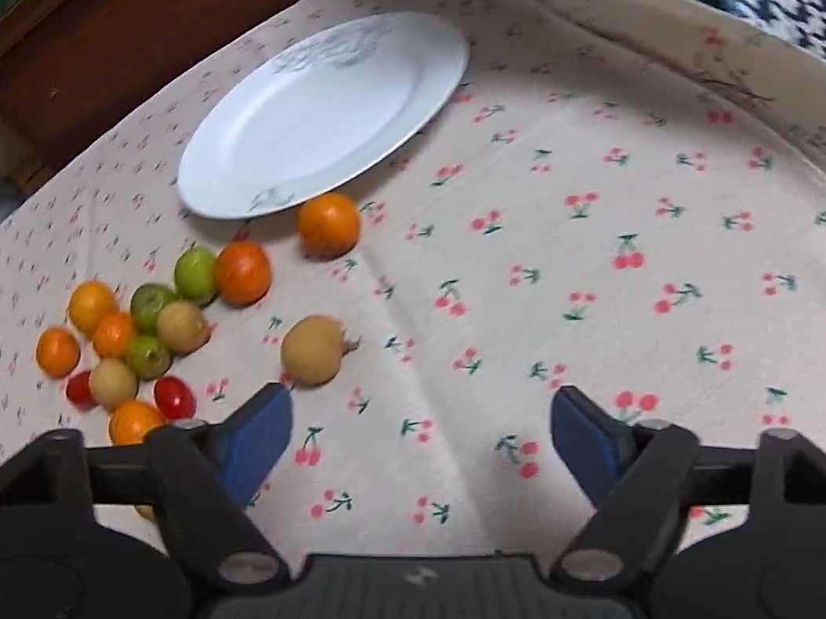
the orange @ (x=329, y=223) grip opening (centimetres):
3.1
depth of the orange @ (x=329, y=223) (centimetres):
27.8
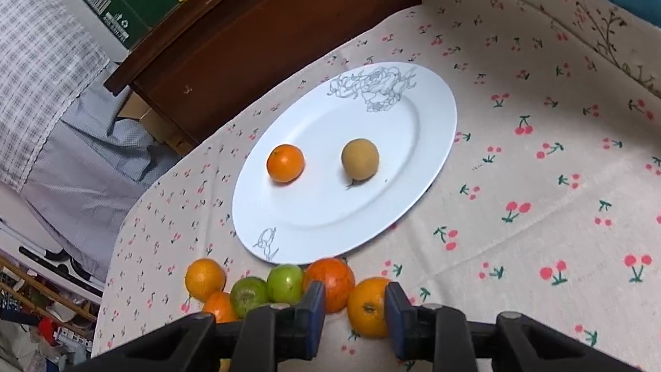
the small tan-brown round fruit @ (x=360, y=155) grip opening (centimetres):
2.6
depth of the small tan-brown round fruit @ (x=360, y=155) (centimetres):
24.6
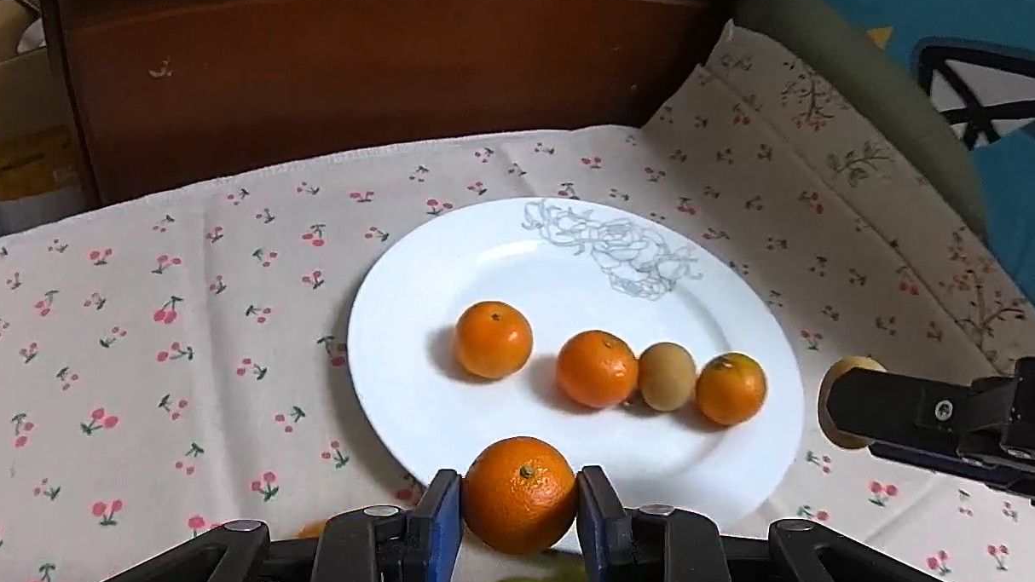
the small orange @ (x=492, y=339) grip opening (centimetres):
3.2
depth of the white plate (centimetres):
32.5
